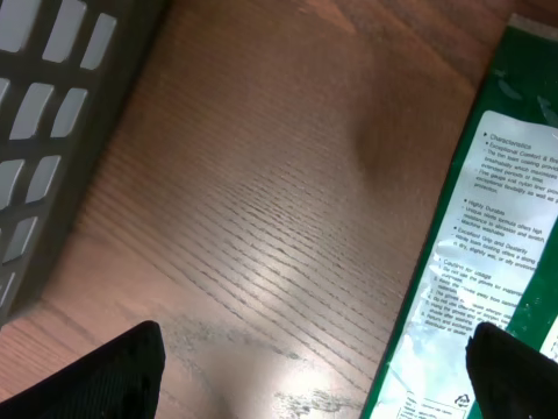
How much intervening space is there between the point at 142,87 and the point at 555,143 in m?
0.228

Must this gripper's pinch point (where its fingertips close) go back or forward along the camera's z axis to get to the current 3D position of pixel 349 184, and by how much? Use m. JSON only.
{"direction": "forward", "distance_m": 0.116}

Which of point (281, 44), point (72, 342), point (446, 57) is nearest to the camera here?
point (446, 57)

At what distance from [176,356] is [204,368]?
21mm

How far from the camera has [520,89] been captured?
0.583ft

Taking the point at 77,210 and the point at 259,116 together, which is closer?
the point at 259,116

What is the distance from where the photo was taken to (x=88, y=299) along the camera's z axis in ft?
0.875

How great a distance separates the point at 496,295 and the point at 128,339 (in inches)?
7.02

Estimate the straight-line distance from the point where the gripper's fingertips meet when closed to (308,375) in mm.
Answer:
156

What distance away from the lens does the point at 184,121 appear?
23.0 cm

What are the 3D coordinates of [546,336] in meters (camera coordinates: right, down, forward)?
(0.138, 0.066, 0.181)

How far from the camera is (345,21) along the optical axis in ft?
0.651

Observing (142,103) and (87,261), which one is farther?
(87,261)

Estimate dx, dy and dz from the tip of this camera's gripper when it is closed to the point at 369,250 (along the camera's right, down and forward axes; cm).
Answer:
(4.4, -1.0, 11.8)

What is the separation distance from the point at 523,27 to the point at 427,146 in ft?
0.241

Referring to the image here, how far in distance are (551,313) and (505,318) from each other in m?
0.022

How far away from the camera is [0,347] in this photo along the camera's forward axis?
293mm

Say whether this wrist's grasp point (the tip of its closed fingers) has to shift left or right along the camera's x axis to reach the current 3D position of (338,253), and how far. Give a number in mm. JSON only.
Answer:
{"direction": "right", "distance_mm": 28}

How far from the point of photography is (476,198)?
0.609 feet

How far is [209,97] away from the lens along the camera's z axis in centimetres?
22.3

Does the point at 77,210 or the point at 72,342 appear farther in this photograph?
the point at 72,342

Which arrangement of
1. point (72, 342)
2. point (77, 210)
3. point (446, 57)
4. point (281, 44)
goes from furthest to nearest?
point (72, 342)
point (77, 210)
point (281, 44)
point (446, 57)

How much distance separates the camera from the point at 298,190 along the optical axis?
8.60 inches

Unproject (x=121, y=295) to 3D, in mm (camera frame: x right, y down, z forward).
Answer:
(-104, 57, 260)

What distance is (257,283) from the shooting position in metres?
0.234

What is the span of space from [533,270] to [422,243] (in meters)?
0.056

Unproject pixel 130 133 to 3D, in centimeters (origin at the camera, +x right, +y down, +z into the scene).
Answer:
(-9.0, -4.7, 24.0)
